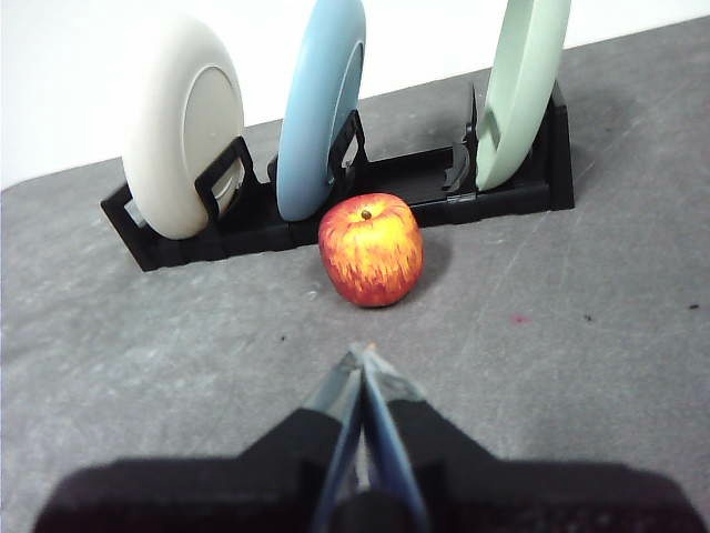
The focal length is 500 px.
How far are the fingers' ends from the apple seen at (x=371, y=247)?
18 centimeters.

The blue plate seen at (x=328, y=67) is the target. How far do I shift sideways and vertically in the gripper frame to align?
Left: 2 centimeters / up: 7 centimeters.

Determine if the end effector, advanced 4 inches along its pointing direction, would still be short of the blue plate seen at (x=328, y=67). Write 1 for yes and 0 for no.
1

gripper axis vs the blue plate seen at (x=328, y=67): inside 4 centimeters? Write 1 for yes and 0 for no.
0

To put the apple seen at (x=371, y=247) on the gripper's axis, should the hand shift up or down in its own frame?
Down.

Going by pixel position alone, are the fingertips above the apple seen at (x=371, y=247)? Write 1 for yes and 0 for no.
0.

